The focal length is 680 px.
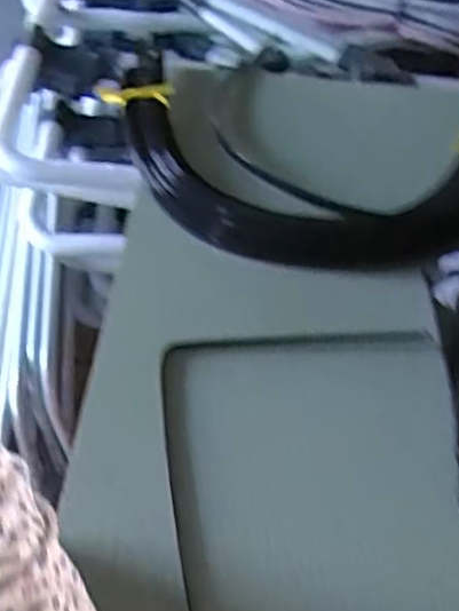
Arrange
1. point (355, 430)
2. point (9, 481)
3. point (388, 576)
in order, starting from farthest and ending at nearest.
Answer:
point (355, 430)
point (388, 576)
point (9, 481)

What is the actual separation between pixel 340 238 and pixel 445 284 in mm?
121

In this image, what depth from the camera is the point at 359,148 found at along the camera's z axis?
897 mm

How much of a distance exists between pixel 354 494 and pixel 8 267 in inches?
28.61

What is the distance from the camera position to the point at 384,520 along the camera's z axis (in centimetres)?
58.0

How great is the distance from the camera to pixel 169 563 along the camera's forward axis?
570 mm

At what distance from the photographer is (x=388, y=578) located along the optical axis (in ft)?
1.82

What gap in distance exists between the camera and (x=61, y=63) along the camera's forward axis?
1065 millimetres

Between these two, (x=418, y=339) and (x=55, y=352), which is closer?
(x=418, y=339)

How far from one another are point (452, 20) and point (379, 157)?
34.1 cm

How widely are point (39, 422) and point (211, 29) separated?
724 mm

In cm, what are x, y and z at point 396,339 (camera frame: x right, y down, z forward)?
(16.7, 3.4, 67.6)

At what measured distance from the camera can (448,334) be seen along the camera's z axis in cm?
67.5

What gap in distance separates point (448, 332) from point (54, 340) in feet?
2.21

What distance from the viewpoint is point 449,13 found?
106.6cm

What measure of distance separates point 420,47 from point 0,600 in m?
1.05

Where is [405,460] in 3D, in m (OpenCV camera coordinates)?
(0.159, 0.139, 0.606)

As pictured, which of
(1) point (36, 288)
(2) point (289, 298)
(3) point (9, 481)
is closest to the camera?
(3) point (9, 481)

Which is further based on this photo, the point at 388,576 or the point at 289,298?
the point at 289,298

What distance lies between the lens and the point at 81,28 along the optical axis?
1248 mm

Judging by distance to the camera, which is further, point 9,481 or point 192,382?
point 192,382

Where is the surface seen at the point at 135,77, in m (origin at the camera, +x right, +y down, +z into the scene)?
(-0.112, -0.275, 0.831)

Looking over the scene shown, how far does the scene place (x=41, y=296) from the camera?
42.95 inches
